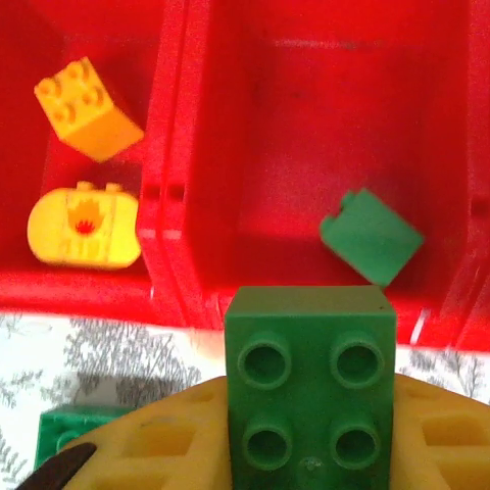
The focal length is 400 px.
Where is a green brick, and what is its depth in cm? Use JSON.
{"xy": [310, 351], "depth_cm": 7.2}
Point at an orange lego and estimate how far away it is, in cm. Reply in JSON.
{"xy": [86, 117], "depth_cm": 19.7}
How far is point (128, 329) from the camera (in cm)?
22.4
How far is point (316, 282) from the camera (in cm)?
21.7
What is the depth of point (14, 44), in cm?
21.0
